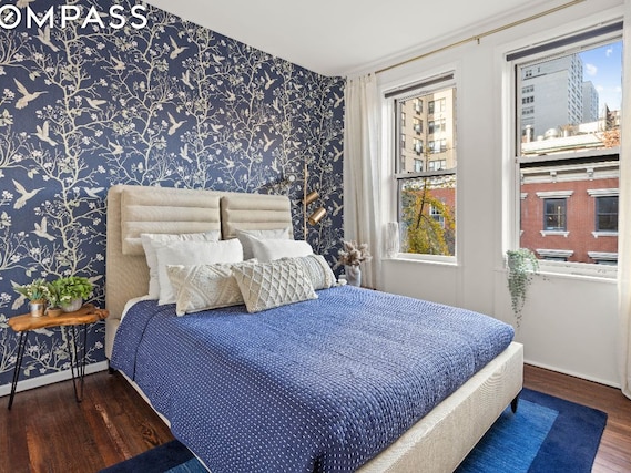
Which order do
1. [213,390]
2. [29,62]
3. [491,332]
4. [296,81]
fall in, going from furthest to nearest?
[296,81], [29,62], [491,332], [213,390]

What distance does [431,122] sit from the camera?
11.8 feet

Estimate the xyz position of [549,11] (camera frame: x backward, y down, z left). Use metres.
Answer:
(-2.61, -1.61, -1.68)

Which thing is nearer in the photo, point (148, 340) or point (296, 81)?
point (148, 340)

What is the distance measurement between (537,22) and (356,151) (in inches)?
71.9

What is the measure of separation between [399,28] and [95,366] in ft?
11.5

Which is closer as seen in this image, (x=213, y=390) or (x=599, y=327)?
(x=213, y=390)

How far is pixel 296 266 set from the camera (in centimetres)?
247

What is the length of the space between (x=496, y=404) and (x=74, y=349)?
102 inches

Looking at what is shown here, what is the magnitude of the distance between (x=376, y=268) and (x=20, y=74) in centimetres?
318

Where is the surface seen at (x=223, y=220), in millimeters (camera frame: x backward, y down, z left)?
(-3099, -131, 773)

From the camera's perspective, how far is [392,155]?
387cm

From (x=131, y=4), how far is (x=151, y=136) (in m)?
0.93

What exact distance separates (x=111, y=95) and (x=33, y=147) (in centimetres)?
62

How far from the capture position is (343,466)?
3.56 feet

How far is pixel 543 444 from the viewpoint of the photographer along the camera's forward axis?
184cm

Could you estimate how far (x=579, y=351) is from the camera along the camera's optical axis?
8.53ft

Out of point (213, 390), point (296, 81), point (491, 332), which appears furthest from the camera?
point (296, 81)

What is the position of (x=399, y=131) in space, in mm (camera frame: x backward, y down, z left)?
(-3891, -1118, -896)

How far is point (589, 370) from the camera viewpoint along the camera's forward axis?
2559mm

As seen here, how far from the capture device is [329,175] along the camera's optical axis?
4.13 metres

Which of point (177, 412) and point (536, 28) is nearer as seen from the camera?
point (177, 412)

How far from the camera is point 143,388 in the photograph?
1912 mm
